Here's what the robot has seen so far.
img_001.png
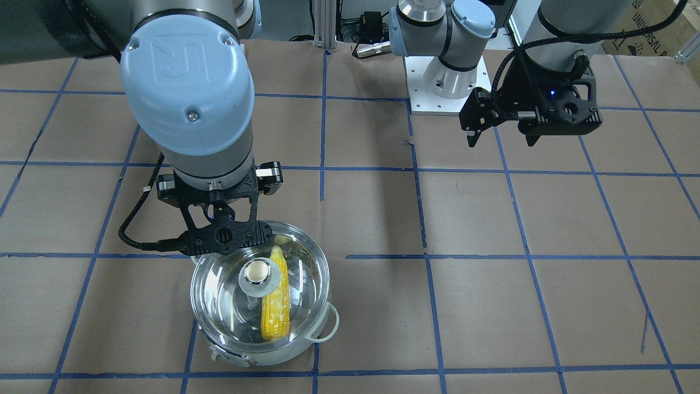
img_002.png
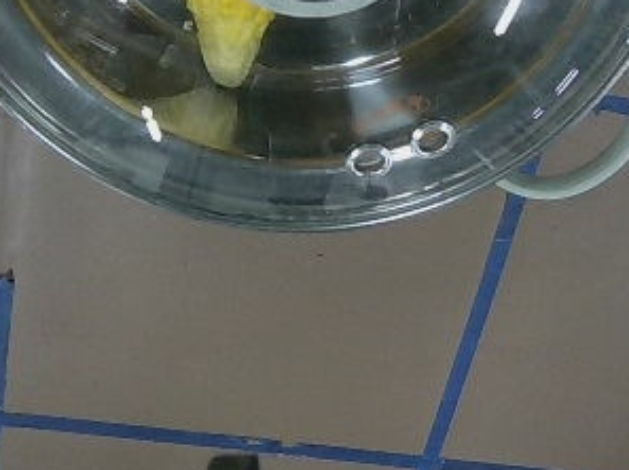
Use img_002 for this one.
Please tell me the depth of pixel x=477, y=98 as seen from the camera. ~34.0 cm
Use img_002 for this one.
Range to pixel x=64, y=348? ~52.9 cm
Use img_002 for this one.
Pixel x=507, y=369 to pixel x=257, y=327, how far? ~14.2 cm
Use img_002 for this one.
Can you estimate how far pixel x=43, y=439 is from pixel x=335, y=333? ~17.0 cm
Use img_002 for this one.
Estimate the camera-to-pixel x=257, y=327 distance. ~52.8 cm
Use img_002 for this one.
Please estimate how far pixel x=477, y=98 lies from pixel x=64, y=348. ~28.6 cm
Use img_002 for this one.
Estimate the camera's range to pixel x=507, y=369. ~55.1 cm
